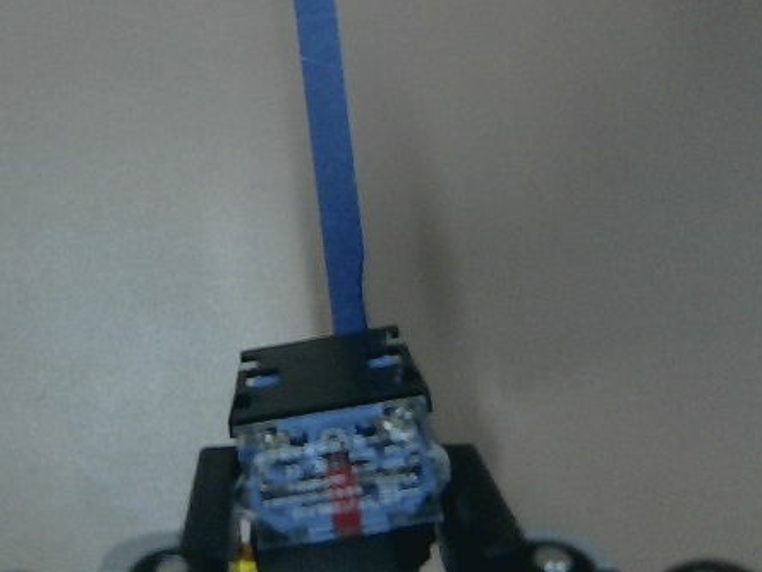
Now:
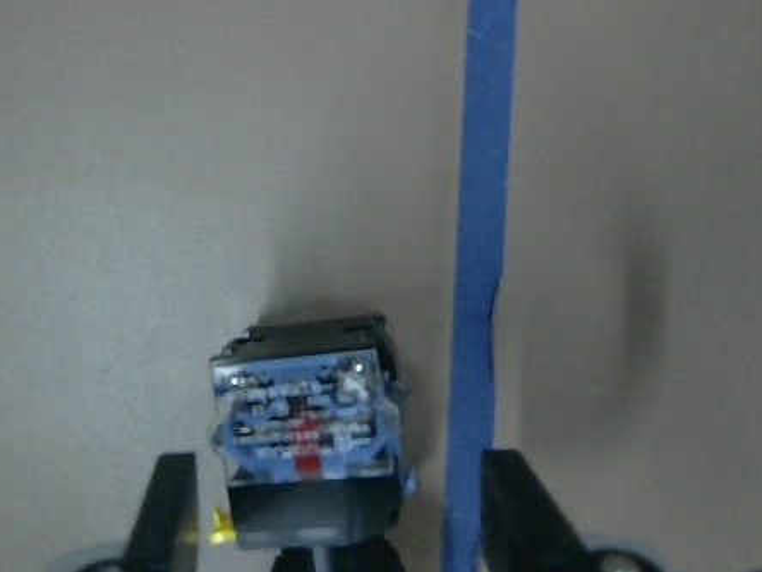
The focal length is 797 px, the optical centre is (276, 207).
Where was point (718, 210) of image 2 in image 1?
[531, 177]
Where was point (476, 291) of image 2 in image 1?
[345, 276]
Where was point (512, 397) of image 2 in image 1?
hidden
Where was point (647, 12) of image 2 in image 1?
[446, 21]
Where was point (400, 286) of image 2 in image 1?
[282, 282]
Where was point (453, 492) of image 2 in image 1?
hidden
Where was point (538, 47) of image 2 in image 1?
[361, 63]
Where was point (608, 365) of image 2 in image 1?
[465, 321]
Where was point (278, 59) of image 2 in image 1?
[147, 104]
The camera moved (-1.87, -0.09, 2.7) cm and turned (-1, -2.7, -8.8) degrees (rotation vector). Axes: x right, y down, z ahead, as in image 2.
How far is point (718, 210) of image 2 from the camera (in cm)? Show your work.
Same point in image 1: (531, 177)
Lens distortion: small
With the camera's turn undone = (531, 177) rotated by (1, 2.7, 8.8) degrees = (576, 205)
Disparity in x = 576 - 718 = -142 px
Pixels from centre = 576 - 276 = 300 px
Depth = (focal length * move right - pixels from centre * move ahead) / disparity = (797 * (-1.87) - 300 * 2.7) / (-142) = (-1490.39 - 810) / (-142) = -2300.39 / (-142) = 16.2 cm
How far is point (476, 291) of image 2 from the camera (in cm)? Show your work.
Same point in image 1: (345, 276)
Lens distortion: small
With the camera's turn undone = (345, 276) rotated by (1, 2.7, 8.8) degrees = (372, 275)
Disparity in x = 372 - 476 = -104 px
Pixels from centre = 372 - 276 = 96 px
Depth = (focal length * move right - pixels from centre * move ahead) / disparity = (797 * (-1.87) - 96 * 2.7) / (-104) = (-1490.39 - 259.2) / (-104) = -1749.59 / (-104) = 16.8 cm
